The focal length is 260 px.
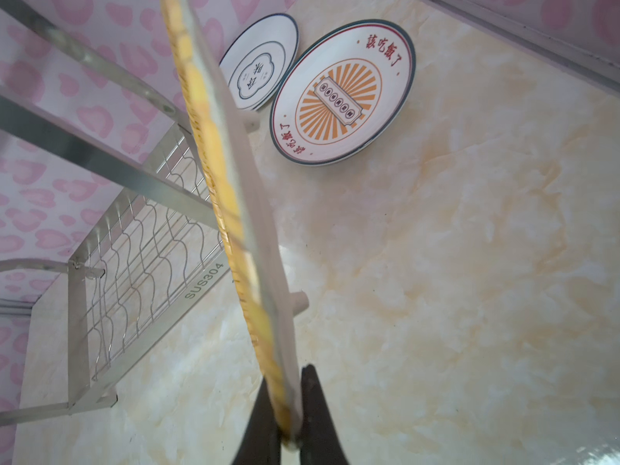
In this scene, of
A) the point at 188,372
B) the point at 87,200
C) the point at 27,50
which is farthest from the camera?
the point at 87,200

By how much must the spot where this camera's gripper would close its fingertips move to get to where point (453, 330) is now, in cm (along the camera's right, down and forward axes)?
(13.2, 2.8, 14.2)

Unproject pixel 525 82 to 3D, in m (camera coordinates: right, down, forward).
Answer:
(0.202, -0.134, 0.267)

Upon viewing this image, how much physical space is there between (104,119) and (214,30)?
0.913 ft

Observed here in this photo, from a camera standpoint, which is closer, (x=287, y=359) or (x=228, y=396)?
(x=287, y=359)

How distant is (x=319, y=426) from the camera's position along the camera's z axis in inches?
2.52

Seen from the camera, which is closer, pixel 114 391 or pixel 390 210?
pixel 390 210

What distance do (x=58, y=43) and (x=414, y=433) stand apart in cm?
49.8

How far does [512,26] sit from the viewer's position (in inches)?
13.06

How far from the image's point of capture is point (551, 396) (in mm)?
200

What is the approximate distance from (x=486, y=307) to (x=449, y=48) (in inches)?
10.62

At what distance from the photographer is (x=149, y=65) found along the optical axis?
1.554ft

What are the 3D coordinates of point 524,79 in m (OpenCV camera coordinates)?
(0.203, -0.137, 0.268)

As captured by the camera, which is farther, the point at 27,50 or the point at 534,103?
the point at 27,50

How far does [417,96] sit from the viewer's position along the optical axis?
0.316 m

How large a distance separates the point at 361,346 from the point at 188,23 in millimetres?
268

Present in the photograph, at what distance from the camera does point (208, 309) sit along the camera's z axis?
37.3 cm

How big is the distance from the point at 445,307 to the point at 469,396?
0.212 ft

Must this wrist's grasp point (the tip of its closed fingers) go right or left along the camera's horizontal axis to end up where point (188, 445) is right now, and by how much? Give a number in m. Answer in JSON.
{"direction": "left", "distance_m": 0.149}

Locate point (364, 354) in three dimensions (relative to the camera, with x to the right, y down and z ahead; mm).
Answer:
(52, 112, 262)

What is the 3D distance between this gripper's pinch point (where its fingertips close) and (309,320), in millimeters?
207

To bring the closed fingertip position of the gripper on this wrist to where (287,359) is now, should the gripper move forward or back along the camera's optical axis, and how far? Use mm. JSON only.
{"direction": "back", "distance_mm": 28}

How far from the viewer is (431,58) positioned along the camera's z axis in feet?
1.053

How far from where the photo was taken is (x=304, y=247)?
12.88 inches

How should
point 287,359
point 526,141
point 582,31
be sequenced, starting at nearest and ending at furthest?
point 287,359 → point 526,141 → point 582,31

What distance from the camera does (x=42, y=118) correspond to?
144mm

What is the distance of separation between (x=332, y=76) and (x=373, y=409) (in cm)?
38.6
